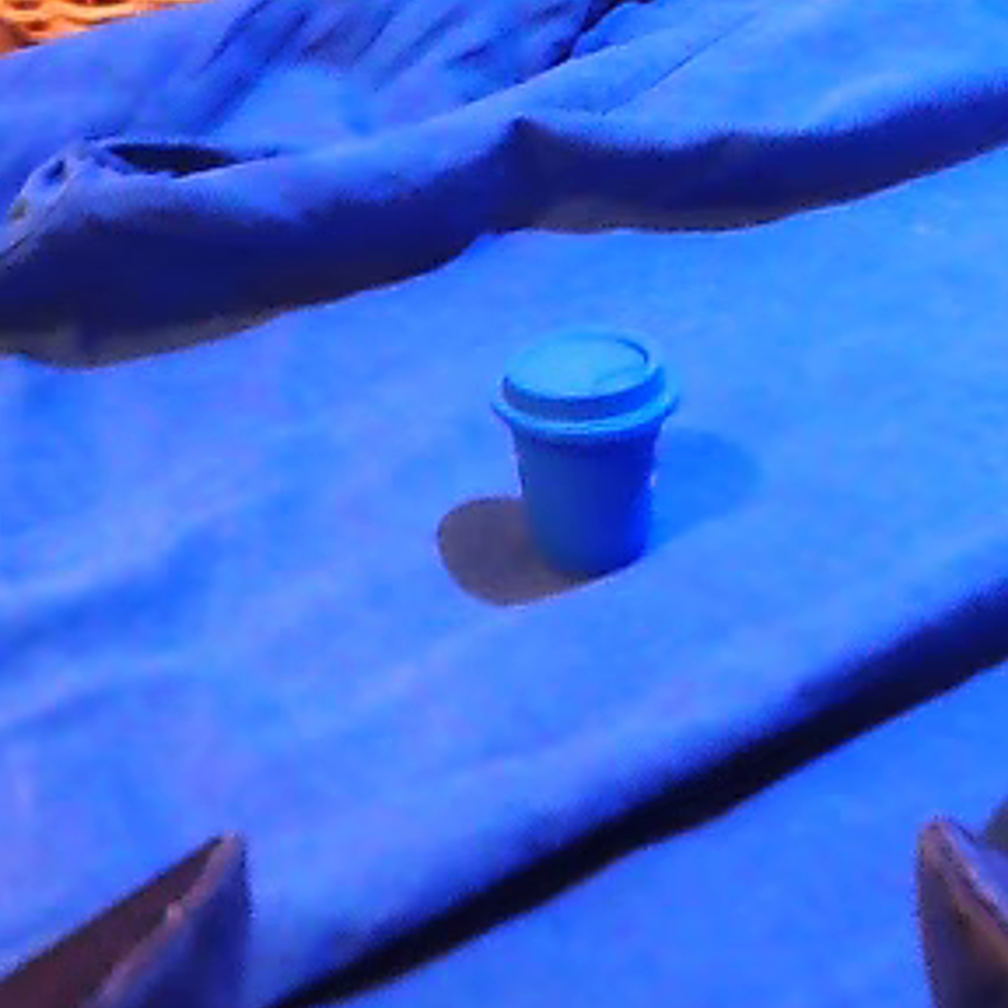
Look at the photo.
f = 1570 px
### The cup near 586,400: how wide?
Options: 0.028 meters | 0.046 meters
0.028 meters

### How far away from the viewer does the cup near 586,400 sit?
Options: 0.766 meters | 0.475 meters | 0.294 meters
0.294 meters

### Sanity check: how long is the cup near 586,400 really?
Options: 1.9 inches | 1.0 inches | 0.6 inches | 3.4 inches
1.9 inches

